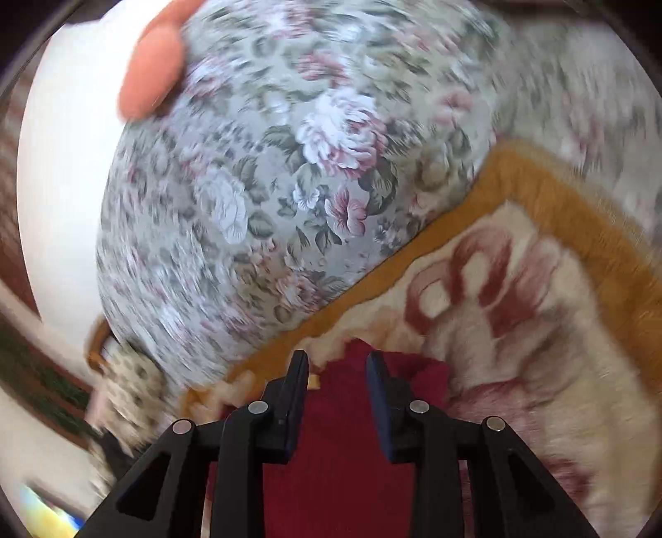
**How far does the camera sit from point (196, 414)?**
0.640 m

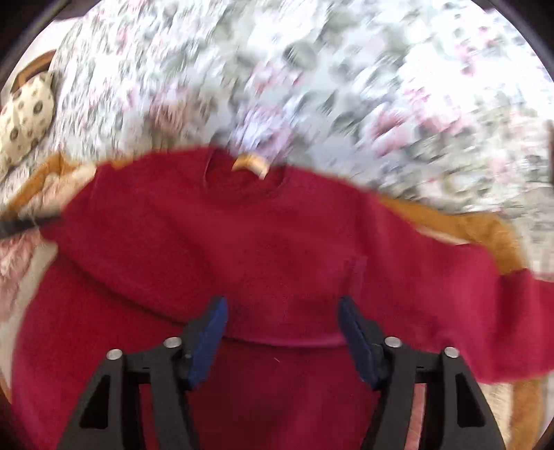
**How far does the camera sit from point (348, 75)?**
0.182 m

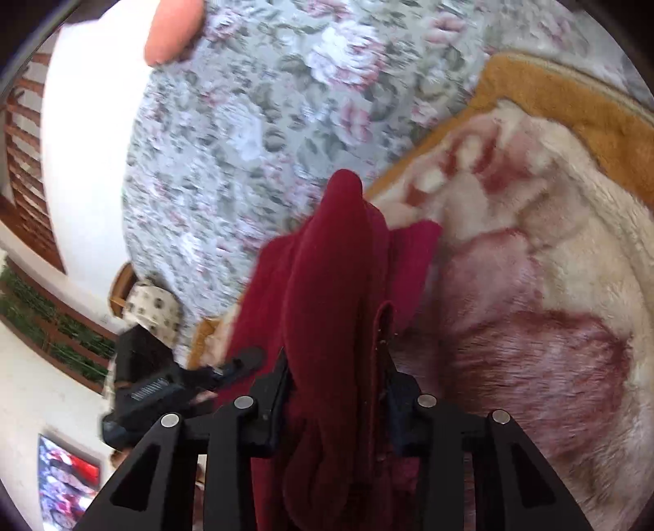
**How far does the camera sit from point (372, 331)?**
0.105 m

